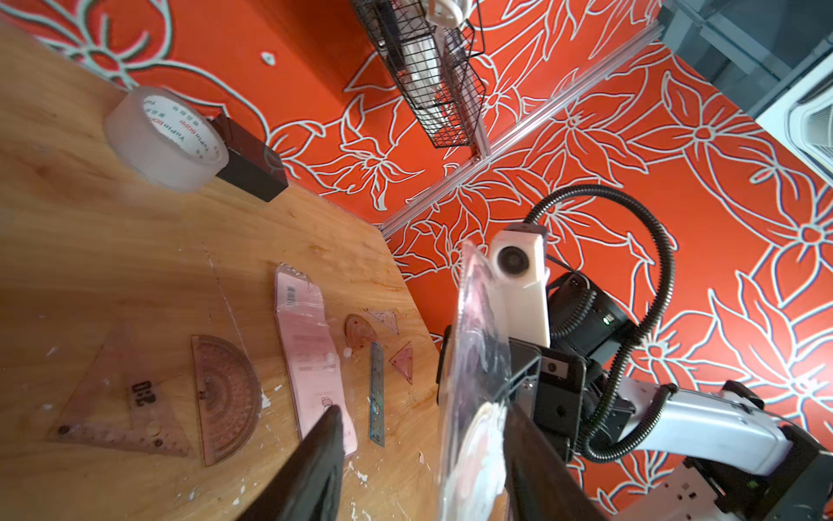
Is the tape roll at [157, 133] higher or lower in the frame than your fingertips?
higher
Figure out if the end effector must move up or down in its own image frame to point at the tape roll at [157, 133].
up
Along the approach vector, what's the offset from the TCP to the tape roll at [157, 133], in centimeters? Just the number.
24.2
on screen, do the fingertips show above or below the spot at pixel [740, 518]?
above
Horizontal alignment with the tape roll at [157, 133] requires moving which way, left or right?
left
